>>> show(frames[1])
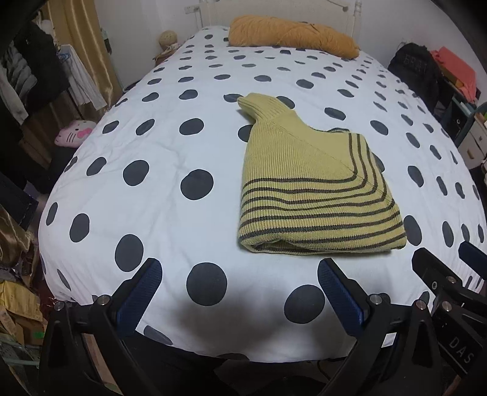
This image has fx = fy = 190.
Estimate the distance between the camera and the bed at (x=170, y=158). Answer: 358 mm.
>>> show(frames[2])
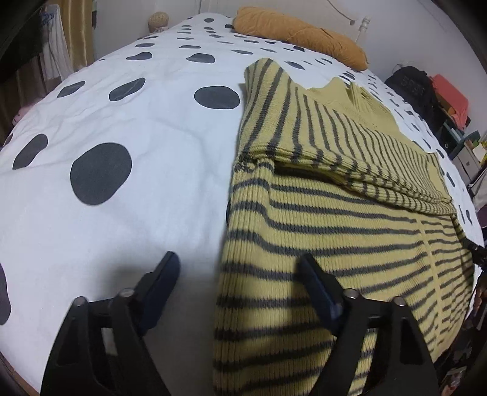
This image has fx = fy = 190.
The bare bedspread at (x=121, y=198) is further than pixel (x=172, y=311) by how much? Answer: 22 mm.
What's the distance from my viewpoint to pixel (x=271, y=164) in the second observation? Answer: 131 mm.
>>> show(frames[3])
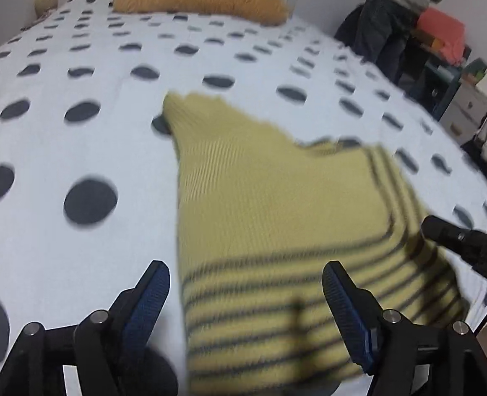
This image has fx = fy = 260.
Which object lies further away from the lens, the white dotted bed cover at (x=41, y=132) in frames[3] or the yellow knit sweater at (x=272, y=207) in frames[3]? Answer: The white dotted bed cover.
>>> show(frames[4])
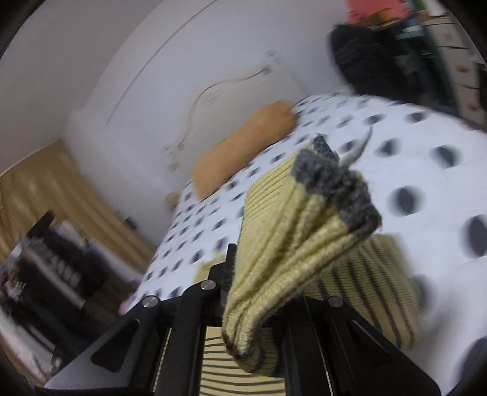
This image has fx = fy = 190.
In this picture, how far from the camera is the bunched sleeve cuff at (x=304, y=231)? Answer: 57 mm.
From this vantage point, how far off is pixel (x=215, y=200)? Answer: 1035 mm.
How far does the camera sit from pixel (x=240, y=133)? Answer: 1144 mm.
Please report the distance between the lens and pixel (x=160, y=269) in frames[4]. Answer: 827 mm.
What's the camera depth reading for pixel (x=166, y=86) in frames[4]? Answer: 1533 mm.
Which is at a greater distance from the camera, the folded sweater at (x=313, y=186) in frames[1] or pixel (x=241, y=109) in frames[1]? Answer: Pixel (x=241, y=109) in frames[1].
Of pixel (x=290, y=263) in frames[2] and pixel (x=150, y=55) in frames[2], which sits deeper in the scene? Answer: Pixel (x=150, y=55) in frames[2].
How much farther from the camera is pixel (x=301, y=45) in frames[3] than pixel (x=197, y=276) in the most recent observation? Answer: 341 mm.
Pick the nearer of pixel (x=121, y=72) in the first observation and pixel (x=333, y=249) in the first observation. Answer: Pixel (x=333, y=249) in the first observation.
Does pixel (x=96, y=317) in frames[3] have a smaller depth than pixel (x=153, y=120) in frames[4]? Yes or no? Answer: Yes.
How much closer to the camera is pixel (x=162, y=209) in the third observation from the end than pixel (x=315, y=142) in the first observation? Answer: 177 mm.
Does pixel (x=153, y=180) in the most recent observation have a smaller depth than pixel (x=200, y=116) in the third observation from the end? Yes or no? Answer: No.
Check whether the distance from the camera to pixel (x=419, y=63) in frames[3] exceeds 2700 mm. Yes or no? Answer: No.
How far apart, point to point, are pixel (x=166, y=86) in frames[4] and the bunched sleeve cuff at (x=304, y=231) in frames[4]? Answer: 2039 mm.
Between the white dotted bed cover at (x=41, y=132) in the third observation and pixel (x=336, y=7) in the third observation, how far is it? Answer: 2261 mm.
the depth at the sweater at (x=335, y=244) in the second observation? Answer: 124 mm.
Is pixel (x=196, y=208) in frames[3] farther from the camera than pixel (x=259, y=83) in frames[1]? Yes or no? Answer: No.
